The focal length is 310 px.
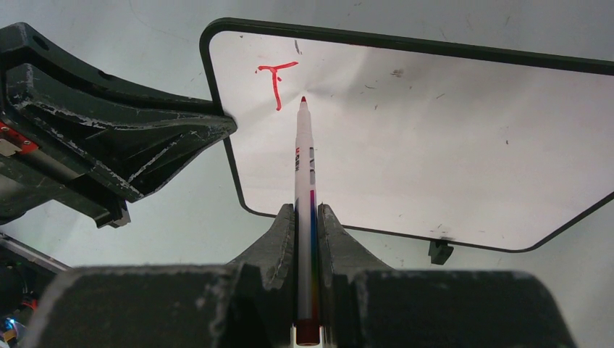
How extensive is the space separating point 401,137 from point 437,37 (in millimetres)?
181

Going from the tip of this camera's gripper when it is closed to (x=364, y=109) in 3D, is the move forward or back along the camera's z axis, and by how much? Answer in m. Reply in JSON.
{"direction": "forward", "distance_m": 0.051}

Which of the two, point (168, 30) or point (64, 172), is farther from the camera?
point (168, 30)

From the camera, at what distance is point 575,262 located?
0.331 meters

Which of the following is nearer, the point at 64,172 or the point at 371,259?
the point at 371,259

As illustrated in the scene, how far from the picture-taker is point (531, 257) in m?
0.335

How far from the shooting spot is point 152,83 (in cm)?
35.6

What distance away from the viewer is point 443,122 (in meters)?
0.201

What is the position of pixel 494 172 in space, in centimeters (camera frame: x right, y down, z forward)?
(13.9, -0.2, 23.2)

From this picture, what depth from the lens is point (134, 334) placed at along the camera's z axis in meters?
0.031

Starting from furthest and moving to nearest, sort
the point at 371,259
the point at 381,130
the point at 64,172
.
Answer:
the point at 381,130 > the point at 64,172 > the point at 371,259

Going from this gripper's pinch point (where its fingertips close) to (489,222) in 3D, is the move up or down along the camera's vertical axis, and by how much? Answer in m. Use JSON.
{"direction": "down", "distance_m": 0.026}

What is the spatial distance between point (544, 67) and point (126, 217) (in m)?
0.253

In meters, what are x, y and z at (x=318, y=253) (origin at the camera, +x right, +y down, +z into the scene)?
(0.003, 0.028, 0.111)

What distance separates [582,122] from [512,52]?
73 mm

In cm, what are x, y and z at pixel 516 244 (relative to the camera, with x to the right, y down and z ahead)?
(20.7, 6.9, 30.9)

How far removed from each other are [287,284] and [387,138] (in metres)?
0.162

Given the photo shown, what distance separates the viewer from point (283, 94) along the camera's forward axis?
7.87 inches

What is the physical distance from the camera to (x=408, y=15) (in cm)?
33.1

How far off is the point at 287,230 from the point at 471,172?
184 millimetres

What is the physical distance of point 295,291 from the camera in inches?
3.93

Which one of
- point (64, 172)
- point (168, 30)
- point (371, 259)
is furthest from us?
point (168, 30)

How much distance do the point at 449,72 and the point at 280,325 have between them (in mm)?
159

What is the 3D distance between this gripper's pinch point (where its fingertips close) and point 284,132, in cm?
9.4

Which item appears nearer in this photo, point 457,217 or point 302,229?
point 302,229

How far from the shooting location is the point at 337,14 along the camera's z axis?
0.337 metres

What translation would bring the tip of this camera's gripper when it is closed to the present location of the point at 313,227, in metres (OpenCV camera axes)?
(0.002, 0.003, -0.027)
